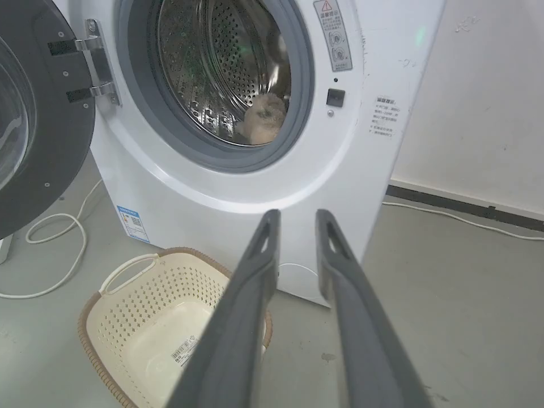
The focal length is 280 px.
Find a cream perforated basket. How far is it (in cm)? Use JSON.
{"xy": [144, 318], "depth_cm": 58.8}
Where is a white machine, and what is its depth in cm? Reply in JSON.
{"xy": [182, 145], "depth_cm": 53.1}
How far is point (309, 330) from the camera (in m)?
0.62
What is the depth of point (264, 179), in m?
0.50
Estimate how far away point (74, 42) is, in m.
0.42
